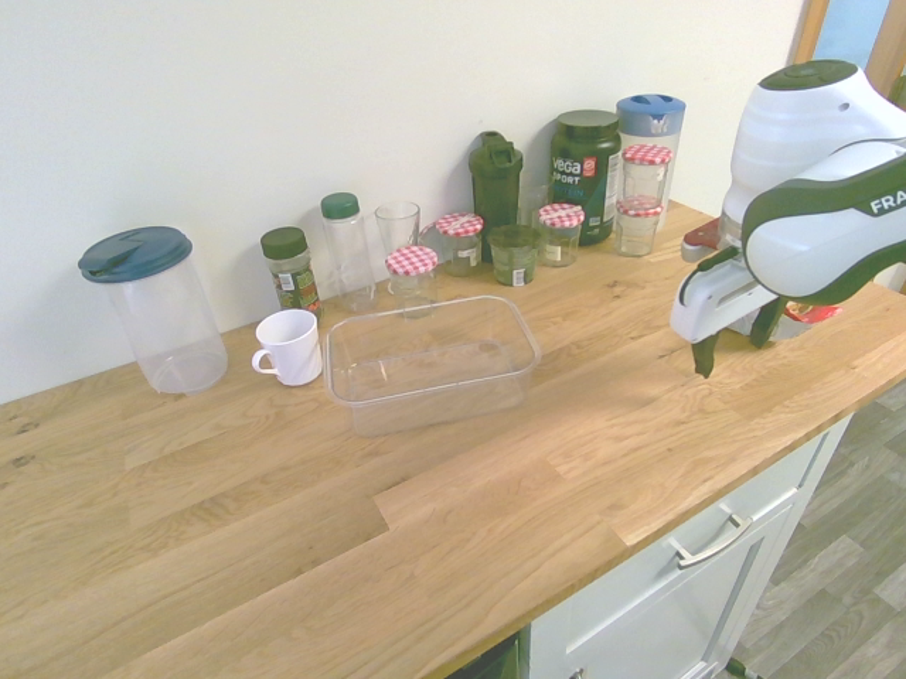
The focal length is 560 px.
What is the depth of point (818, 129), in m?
0.435
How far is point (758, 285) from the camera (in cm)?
57.3
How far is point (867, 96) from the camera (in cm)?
41.3
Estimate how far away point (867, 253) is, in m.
0.358
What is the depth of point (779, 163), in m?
0.461
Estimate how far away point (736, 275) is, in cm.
54.1
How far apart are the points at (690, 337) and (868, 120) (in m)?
0.233
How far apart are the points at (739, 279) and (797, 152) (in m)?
0.133
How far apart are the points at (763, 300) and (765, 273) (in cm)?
19.8
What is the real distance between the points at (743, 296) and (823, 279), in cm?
18.8
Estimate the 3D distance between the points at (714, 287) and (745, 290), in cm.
5.6
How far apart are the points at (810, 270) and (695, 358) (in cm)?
27.4
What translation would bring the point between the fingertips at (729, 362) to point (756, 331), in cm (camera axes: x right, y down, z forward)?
3.0, -3.8, -0.6
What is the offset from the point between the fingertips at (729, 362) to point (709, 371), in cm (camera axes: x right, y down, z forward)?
-4.0, 0.8, -3.4
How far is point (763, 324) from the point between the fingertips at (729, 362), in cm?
5.9
